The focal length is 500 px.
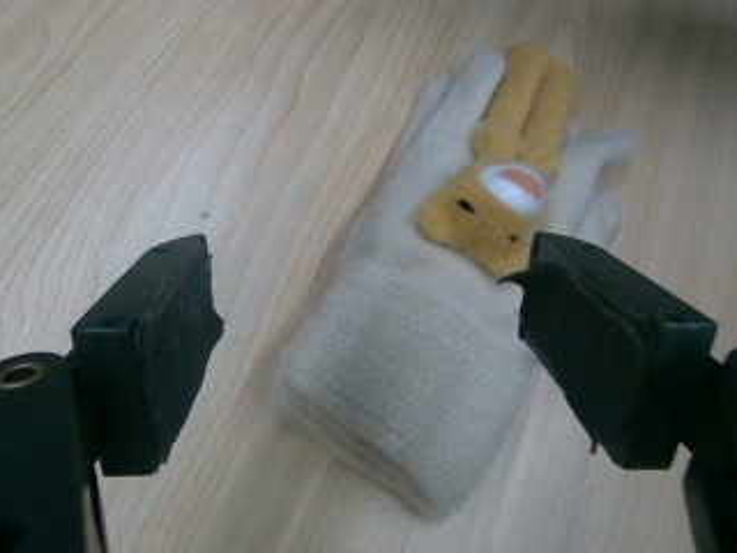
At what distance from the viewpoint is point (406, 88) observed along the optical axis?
0.252 metres

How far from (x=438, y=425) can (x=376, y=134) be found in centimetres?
13.6

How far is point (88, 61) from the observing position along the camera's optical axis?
0.754 ft

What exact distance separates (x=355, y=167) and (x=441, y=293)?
0.083 meters

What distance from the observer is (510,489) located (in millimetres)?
185

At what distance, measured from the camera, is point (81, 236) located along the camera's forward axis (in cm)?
19.5

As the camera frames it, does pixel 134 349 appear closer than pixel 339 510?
Yes

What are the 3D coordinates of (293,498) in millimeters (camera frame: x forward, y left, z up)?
(172, 26, -77)

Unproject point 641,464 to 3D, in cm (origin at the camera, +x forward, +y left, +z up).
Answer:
(7.9, -4.2, -2.9)

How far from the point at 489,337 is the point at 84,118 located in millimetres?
198

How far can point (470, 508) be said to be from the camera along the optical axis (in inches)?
7.09

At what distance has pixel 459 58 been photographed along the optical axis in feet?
0.870

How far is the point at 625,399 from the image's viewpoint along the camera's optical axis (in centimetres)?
7.7

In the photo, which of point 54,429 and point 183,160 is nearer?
point 54,429

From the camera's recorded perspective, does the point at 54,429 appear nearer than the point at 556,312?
Yes

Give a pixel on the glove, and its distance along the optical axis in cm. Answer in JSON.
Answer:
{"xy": [424, 346], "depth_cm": 17.5}

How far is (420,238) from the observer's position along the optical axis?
176mm

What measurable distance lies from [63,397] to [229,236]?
0.483 ft
